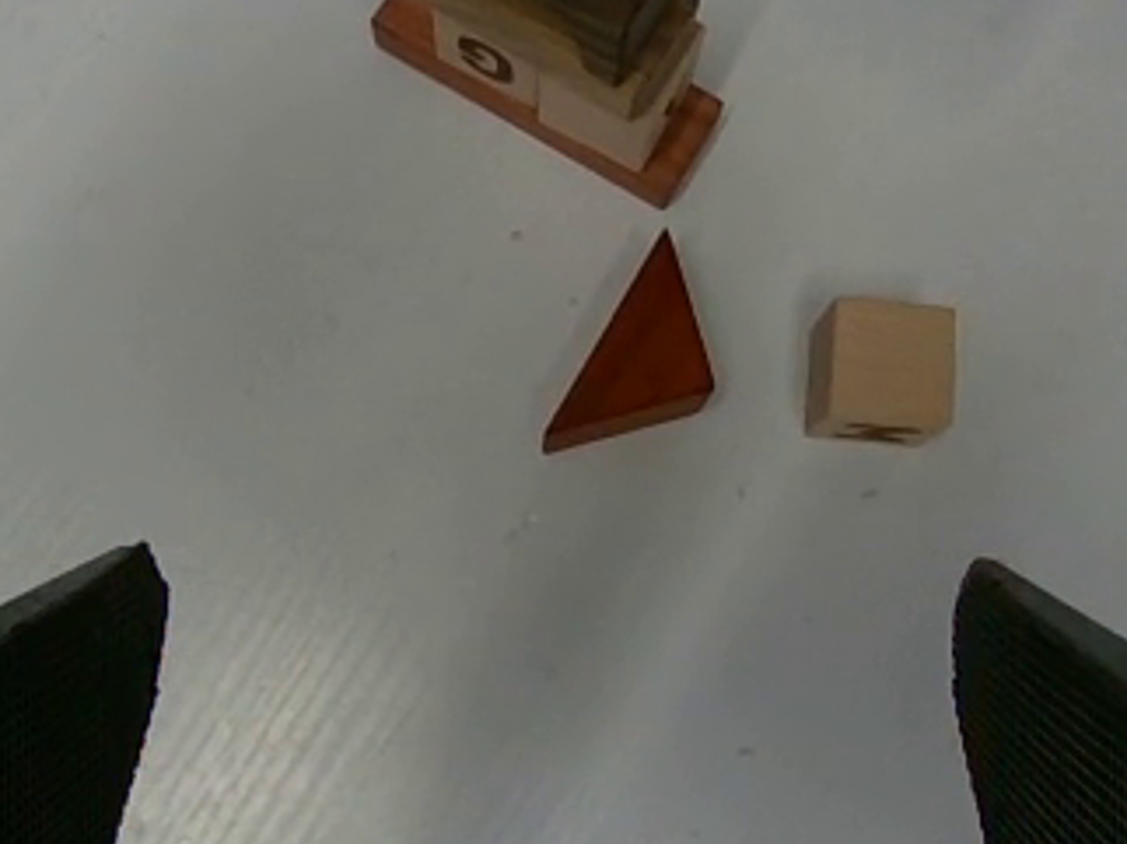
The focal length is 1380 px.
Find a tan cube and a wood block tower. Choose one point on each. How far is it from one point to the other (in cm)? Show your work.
Tan cube: pixel (883, 358), depth ≈ 32.5 cm
Wood block tower: pixel (544, 5), depth ≈ 28.8 cm
Offset across the image ≈ 10.7 cm
Depth offset = 32.5 - 28.8 = 3.7 cm
Distance = √(offset across the image² + depth offset²) = √(10.7² + 3.7²) = 11.3 cm
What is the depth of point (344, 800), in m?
0.326
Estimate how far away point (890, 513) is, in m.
0.348
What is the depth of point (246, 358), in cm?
34.5
